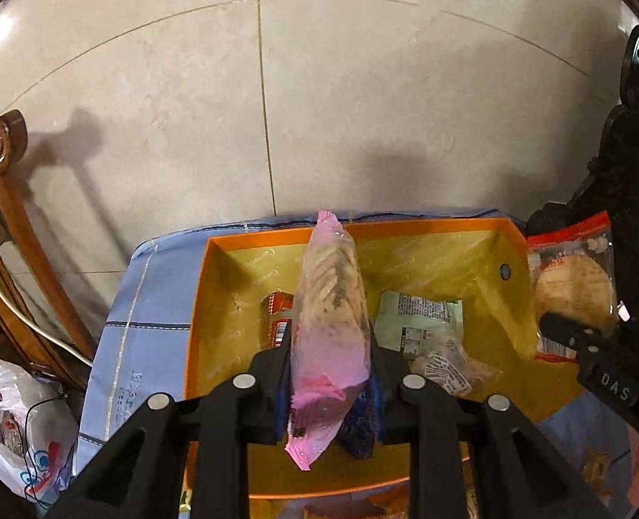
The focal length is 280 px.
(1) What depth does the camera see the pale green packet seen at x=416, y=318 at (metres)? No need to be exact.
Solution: 0.29 meters
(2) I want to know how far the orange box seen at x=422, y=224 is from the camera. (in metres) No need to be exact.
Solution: 0.27 meters
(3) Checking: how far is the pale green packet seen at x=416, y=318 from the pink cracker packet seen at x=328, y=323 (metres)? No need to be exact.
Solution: 0.23 meters
